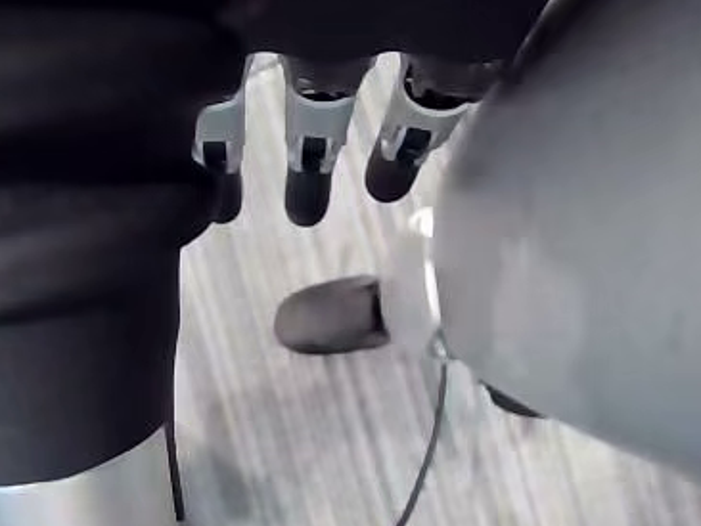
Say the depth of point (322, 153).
It's about 17 cm away.
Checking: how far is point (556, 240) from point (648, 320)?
Roughly 2 cm in a straight line.
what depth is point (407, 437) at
Looks like 52 cm.
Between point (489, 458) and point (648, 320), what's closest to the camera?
Point (648, 320) is closer to the camera.
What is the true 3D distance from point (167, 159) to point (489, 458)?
Around 51 cm.
